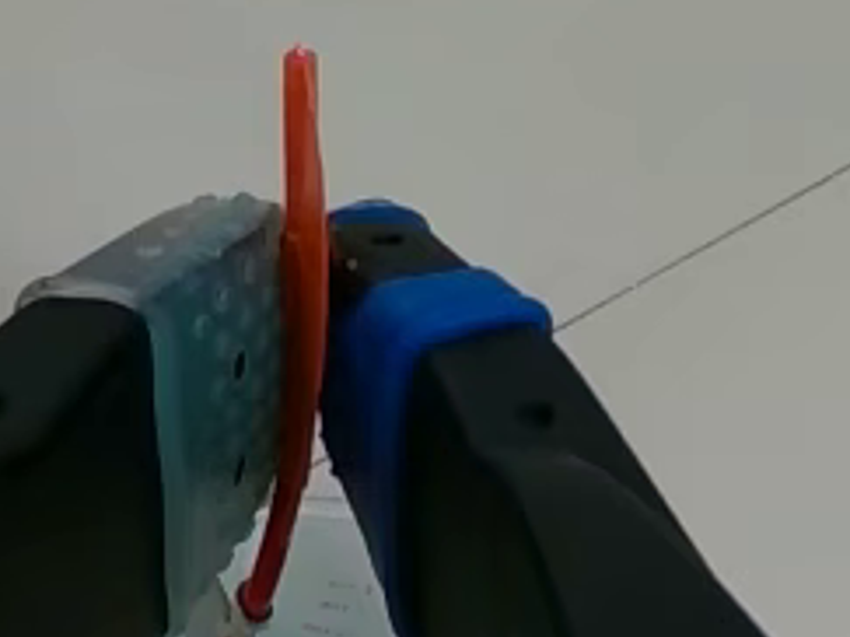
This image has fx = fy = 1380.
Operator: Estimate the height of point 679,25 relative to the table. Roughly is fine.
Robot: 0 millimetres
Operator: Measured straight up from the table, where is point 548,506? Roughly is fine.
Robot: 203 millimetres
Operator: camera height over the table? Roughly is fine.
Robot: 275 millimetres
